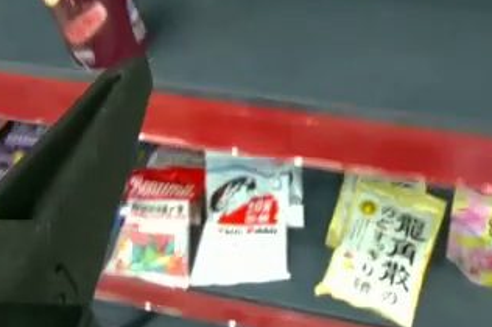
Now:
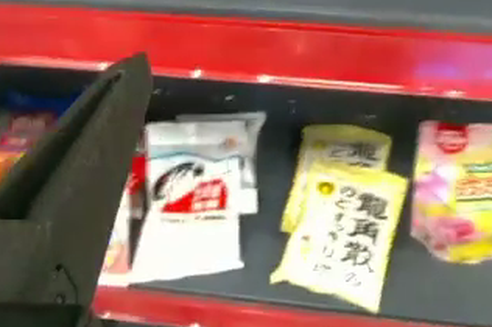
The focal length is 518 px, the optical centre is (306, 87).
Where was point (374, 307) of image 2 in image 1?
[408, 324]
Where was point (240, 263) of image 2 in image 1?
[287, 275]
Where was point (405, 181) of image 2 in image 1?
[443, 207]
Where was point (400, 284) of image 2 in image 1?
[434, 304]
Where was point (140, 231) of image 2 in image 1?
[199, 238]
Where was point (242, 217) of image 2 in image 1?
[290, 231]
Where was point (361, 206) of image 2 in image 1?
[401, 227]
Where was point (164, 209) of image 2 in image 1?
[220, 220]
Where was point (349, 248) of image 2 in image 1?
[387, 267]
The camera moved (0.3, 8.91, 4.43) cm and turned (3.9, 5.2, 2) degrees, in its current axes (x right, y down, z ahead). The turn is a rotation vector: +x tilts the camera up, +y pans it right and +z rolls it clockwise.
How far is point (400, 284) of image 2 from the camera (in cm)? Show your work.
Same point in image 1: (434, 304)
Lens distortion: small
Corrected for the turn = (434, 304) rotated by (-3.9, -5.2, -2) degrees = (396, 338)
Shift in y = 338 - 284 = 54 px
Pixels from centre = 338 - 87 = 251 px
Depth = (focal length × move down - pixels from centre × move ahead) / shift = (518 × 8.91 - 251 × 4.43) / 54 = (4615.38 - 1111.93) / 54 = 3503.45 / 54 = 64.9 cm
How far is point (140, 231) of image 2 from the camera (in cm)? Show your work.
Same point in image 1: (199, 238)
Lens distortion: small
Corrected for the turn = (199, 238) rotated by (-3.9, -5.2, -2) degrees = (152, 286)
Shift in y = 286 - 231 = 55 px
Pixels from centre = 286 - 87 = 199 px
Depth = (focal length × move down - pixels from centre × move ahead) / shift = (518 × 8.91 - 199 × 4.43) / 55 = (4615.38 - 881.57) / 55 = 3733.81 / 55 = 67.9 cm
